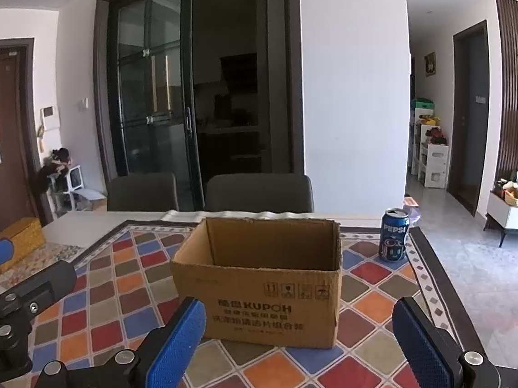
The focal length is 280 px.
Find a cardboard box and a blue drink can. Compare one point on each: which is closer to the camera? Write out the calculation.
Cardboard box: at (265, 280), depth ≈ 33.9 cm
Blue drink can: at (395, 222), depth ≈ 56.9 cm
Depths: 33.9 < 56.9
Closer to the camera: cardboard box
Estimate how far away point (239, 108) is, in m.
1.883
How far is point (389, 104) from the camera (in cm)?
138.7
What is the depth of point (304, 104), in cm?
143.7
